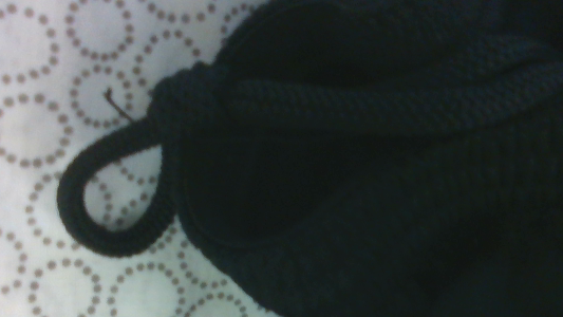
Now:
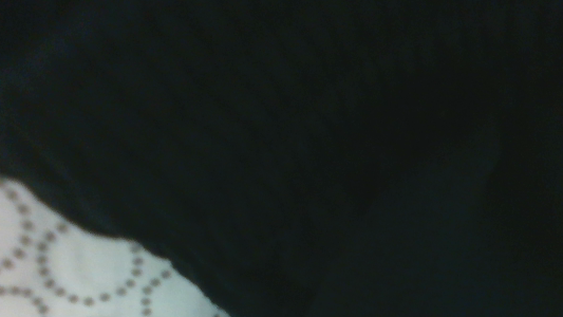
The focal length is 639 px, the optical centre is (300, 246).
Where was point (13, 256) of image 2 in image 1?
out of view
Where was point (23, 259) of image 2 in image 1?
out of view
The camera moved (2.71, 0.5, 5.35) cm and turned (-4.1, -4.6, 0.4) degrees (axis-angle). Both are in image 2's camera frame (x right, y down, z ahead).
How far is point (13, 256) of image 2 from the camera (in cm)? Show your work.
Match in image 1: out of view, so can't triangulate
Estimated depth: about 10.3 cm
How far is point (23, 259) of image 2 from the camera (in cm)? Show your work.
Match in image 1: out of view, so can't triangulate
Estimated depth: about 10.4 cm
